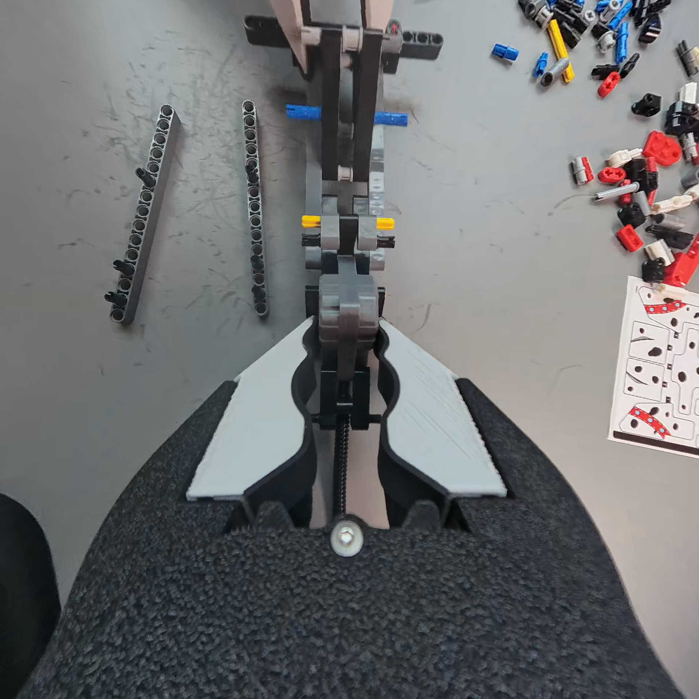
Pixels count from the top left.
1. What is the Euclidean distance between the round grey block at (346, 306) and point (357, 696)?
roughly 0.096 m
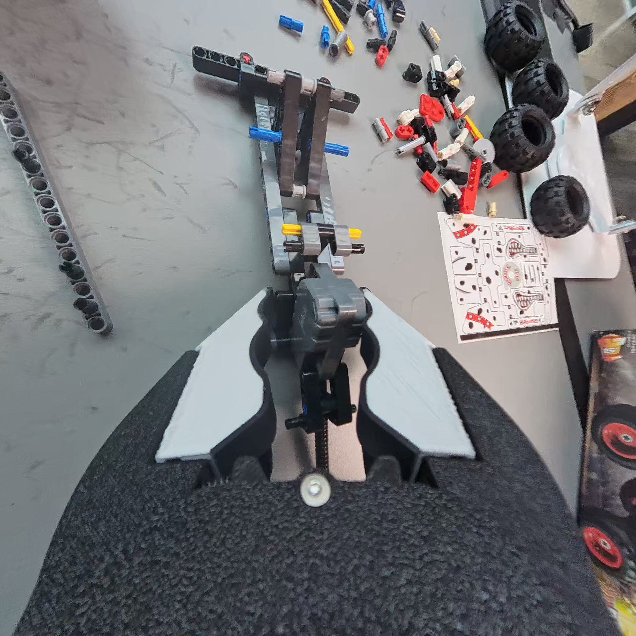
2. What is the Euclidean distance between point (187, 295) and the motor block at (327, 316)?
roughly 0.079 m
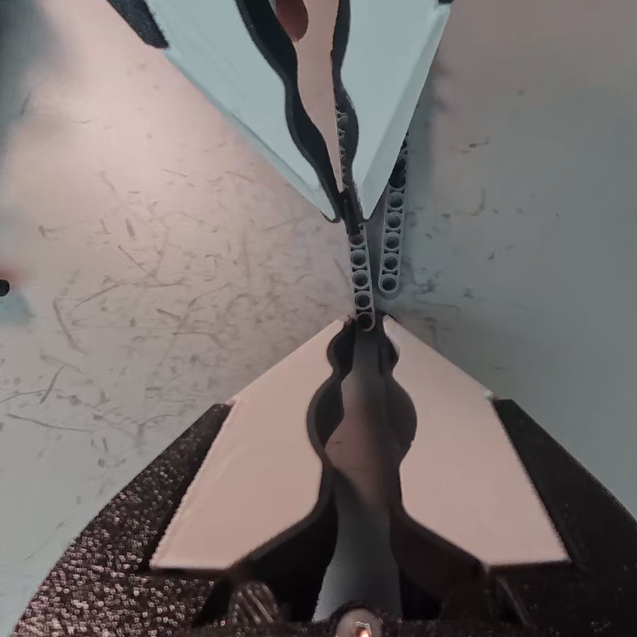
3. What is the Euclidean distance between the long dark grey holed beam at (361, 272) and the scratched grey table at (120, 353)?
roughly 0.098 m
